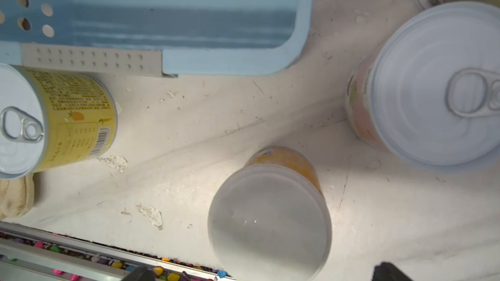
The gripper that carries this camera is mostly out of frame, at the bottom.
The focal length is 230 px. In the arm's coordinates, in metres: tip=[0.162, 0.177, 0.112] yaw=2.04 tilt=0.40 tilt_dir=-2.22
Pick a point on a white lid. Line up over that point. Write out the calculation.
White lid: pixel (268, 221)
Going straight down, the gripper lands at: (271, 242)
Gap right in the image ≈ -0.003 m
Gap up in the image ≈ 0.010 m
Image right, in the arm's axes = (cos(yaw), sin(yaw)) = (cos(2.04), sin(2.04)) = (-0.452, 0.892)
Image up, in the arm's axes = (-sin(yaw), cos(yaw)) = (-0.892, -0.452)
Move = gap right × image right + gap up × image up = -0.003 × (-0.452, 0.892) + 0.010 × (-0.892, -0.452) = (-0.008, -0.007) m
New position = tip + move = (0.162, 0.177) + (-0.008, -0.007) = (0.154, 0.170) m
Distance to move = √((-0.008)² + (-0.007)²) = 0.011 m
Lined up before moving (within 0.02 m)? 0.011 < 0.02, so yes
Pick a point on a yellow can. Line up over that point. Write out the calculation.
Yellow can: pixel (34, 120)
Going straight down, the gripper lands at: (271, 242)
Gap right in the image ≈ -0.159 m
Gap up in the image ≈ 0.057 m
Image right, in the arm's axes = (cos(yaw), sin(yaw)) = (cos(2.04), sin(2.04)) = (-0.452, 0.892)
Image up, in the arm's axes = (-sin(yaw), cos(yaw)) = (-0.892, -0.452)
Move = gap right × image right + gap up × image up = -0.159 × (-0.452, 0.892) + 0.057 × (-0.892, -0.452) = (0.021, -0.168) m
New position = tip + move = (0.162, 0.177) + (0.021, -0.168) = (0.183, 0.009) m
Distance to move = √(0.021² + (-0.168)²) = 0.169 m
Lined up before moving (within 0.02 m)? 0.169 ≥ 0.02, so no
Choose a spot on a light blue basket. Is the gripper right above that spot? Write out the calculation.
Light blue basket: pixel (206, 6)
Going straight down, the gripper lands at: (271, 242)
Gap right in the image ≈ -0.064 m
Gap up in the image ≈ 0.141 m
Image right, in the arm's axes = (cos(yaw), sin(yaw)) = (cos(2.04), sin(2.04)) = (-0.452, 0.892)
Image up, in the arm's axes = (-sin(yaw), cos(yaw)) = (-0.892, -0.452)
Move = gap right × image right + gap up × image up = -0.064 × (-0.452, 0.892) + 0.141 × (-0.892, -0.452) = (-0.097, -0.121) m
New position = tip + move = (0.162, 0.177) + (-0.097, -0.121) = (0.065, 0.056) m
Distance to move = √((-0.097)² + (-0.121)²) = 0.155 m
Lined up (within 0.02 m)? 0.155 ≥ 0.02, so no
